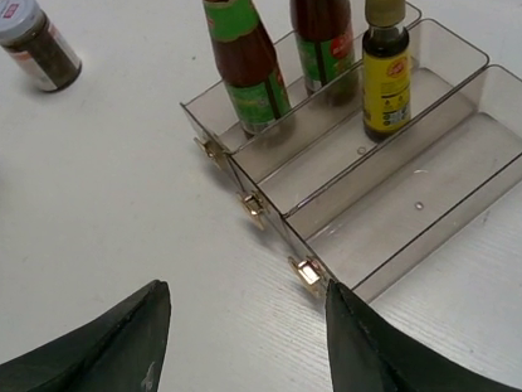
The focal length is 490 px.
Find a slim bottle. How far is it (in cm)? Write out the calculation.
Location: (247, 63)
Opposite edges: (212, 43), (261, 23)
Span in the image = sqrt((261 - 212)^2 + (43 - 23)^2) = 53 px
True span ≈ 4.2 cm
Distance = focal length * true span / span in the image = 490 * 4.2 / 53 = 38.8 cm
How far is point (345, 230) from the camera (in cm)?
43.7
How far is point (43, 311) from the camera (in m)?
0.466
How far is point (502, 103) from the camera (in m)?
0.431
